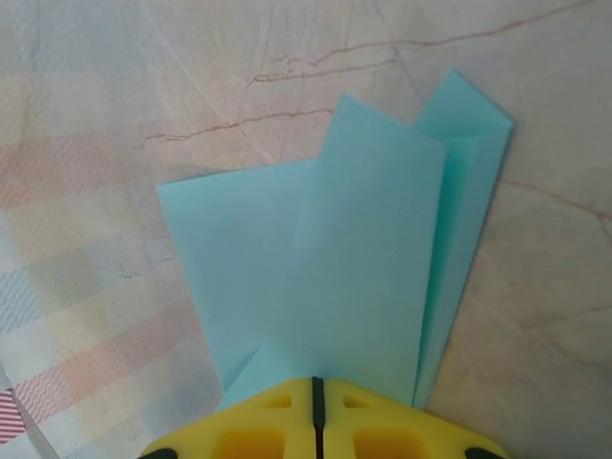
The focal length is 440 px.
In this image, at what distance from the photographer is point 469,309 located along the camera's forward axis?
6.2cm

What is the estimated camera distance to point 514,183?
5.2 cm

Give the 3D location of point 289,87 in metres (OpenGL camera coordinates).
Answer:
(-0.003, 0.023, -0.072)

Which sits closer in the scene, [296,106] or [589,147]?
[589,147]

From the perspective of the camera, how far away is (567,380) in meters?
0.056

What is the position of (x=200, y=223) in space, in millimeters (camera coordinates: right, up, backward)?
(-24, 1, -102)

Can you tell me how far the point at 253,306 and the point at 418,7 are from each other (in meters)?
0.067

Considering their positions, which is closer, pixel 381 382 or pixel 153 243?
pixel 381 382

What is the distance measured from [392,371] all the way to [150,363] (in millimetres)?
124

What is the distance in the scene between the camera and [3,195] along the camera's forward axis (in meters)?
0.244

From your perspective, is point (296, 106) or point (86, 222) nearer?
point (296, 106)

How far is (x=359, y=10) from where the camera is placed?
0.059 meters

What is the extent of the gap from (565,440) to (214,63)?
8.4 cm

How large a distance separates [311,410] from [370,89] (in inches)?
2.07

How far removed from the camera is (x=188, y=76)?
0.090 m

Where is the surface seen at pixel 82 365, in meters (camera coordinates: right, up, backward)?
(-0.130, -0.079, -0.253)

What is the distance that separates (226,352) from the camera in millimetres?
114

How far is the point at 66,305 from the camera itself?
229 mm

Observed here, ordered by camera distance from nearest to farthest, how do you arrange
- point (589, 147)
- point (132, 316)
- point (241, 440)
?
1. point (589, 147)
2. point (241, 440)
3. point (132, 316)

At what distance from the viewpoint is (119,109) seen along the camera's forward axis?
0.116 metres

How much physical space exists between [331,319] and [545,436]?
0.037 m

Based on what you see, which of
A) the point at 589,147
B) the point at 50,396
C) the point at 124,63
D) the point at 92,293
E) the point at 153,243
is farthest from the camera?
the point at 50,396

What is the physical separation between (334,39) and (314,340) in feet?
0.175
